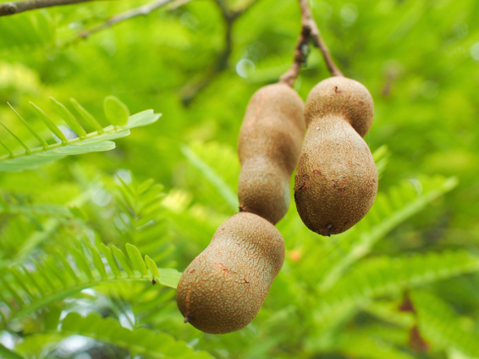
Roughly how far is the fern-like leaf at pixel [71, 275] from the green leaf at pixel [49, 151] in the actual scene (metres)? about 0.054 metres
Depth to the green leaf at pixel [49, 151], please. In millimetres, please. about 195 millimetres
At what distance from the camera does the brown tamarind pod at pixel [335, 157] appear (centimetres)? about 17.2 centimetres
